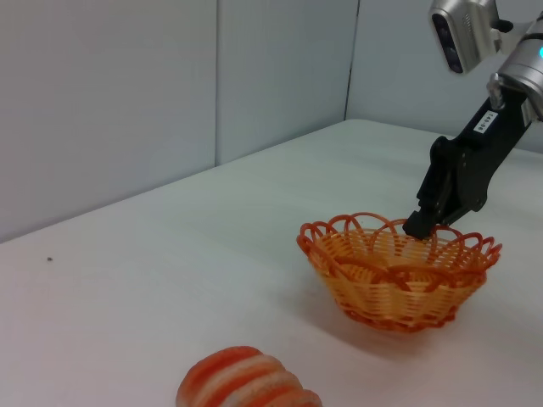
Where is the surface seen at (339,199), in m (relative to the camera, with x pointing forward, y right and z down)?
(0.599, 0.086, -0.007)

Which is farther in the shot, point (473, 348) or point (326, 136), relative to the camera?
point (326, 136)

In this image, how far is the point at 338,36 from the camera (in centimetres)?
87.6

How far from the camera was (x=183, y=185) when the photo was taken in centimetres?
61.4

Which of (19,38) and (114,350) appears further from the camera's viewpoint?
(19,38)

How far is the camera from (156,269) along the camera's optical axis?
16.98 inches

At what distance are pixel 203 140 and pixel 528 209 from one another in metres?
0.394

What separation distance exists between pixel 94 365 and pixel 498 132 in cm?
31.4

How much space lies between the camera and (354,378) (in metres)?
0.324

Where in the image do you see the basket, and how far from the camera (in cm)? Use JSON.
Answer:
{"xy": [400, 292], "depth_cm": 32.6}

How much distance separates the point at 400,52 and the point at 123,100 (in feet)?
1.807

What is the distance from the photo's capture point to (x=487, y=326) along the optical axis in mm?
385

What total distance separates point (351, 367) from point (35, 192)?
319 mm

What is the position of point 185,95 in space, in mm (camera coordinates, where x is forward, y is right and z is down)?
(599, -93, -128)

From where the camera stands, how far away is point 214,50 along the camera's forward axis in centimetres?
62.0

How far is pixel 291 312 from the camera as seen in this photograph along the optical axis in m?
0.384

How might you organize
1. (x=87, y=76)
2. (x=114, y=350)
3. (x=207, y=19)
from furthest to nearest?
1. (x=207, y=19)
2. (x=87, y=76)
3. (x=114, y=350)

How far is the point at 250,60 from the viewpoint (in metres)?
0.686
